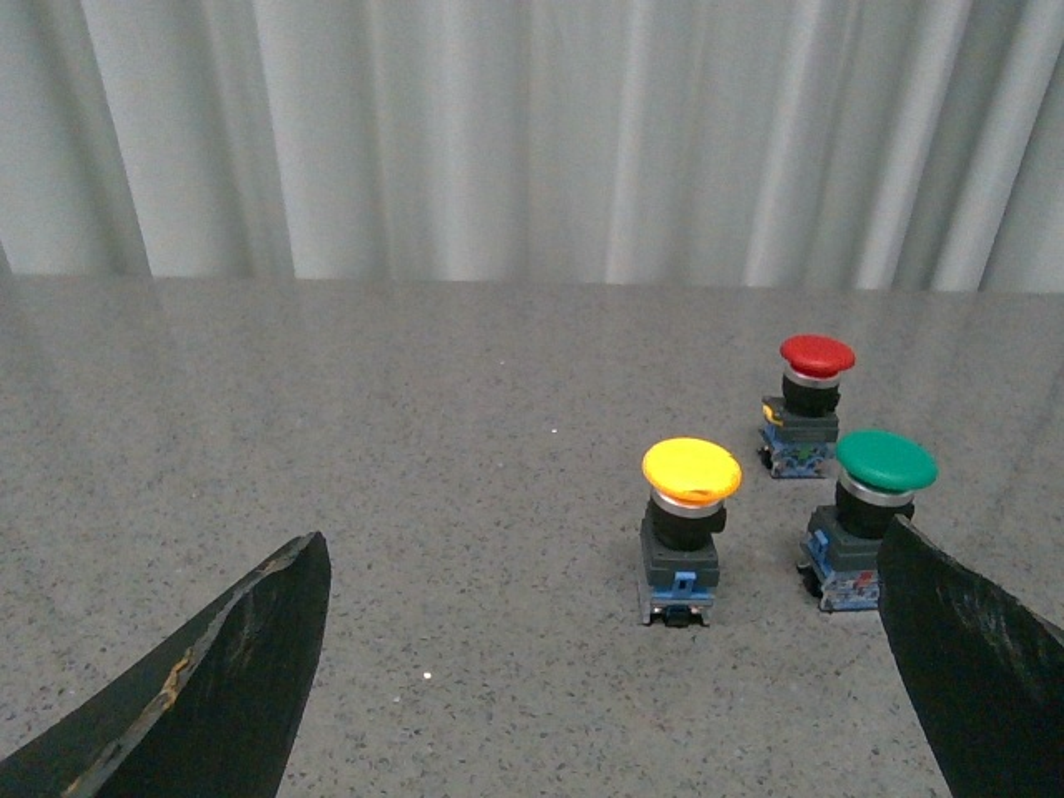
Does the yellow button near column 692, row 472 fall inside the right half of the frame?
A) no
B) yes
B
If the green button near column 885, row 461 were pushed sideways until it fit snugly against the yellow button near column 692, row 472, which way would it travel in the photo, right or left?
A) left
B) right
A
Which side should I shove the green button near column 885, row 461 from, left or right, so it slides out of the frame across the more distant side edge?
A) left
B) right
B
